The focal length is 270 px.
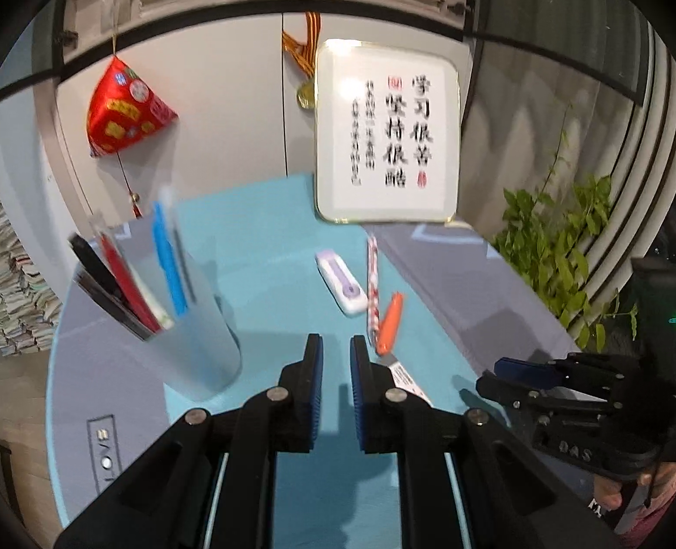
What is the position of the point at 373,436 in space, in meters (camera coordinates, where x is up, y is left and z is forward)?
(-0.045, -0.010, 0.064)

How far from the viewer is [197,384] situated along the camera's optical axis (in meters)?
0.157

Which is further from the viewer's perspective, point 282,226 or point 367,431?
point 282,226

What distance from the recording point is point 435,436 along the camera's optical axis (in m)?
0.057

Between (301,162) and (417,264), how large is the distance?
44.9 cm

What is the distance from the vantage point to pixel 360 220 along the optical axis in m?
0.331

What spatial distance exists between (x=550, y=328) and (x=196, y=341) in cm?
34.0

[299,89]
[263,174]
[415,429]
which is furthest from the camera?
[263,174]

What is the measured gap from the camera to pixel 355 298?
0.234 meters

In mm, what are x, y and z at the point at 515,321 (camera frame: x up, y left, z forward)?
(-51, -190, 237)

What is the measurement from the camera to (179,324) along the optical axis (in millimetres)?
119

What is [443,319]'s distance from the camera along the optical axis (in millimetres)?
240

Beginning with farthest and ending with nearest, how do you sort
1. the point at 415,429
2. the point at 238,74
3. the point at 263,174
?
the point at 263,174 → the point at 238,74 → the point at 415,429

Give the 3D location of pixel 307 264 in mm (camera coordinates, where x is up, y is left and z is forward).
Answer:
(11, 32, 281)

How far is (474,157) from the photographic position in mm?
765

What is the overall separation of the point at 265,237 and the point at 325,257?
0.089m

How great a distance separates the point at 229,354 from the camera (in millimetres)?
179

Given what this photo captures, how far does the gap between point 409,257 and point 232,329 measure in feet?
0.661

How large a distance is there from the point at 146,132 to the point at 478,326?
0.605m

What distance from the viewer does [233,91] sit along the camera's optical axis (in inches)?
16.54

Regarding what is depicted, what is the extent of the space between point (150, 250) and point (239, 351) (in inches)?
8.03

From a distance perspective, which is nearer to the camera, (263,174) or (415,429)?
(415,429)

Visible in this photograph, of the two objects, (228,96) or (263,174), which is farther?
(263,174)
